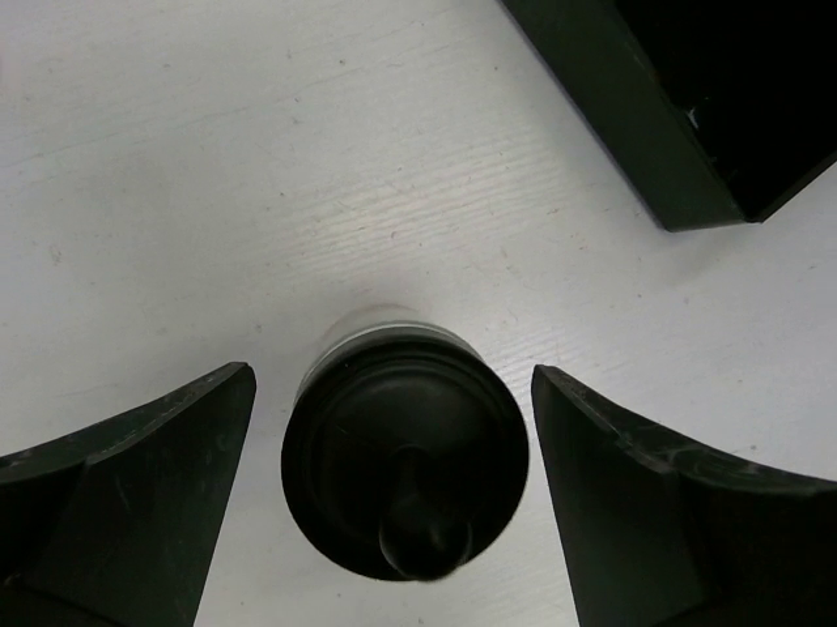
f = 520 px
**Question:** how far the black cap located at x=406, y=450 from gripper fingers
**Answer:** Approximately 32 mm.

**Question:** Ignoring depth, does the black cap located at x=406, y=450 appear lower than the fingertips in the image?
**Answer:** Yes.

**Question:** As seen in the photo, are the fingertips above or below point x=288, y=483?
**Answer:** Above.

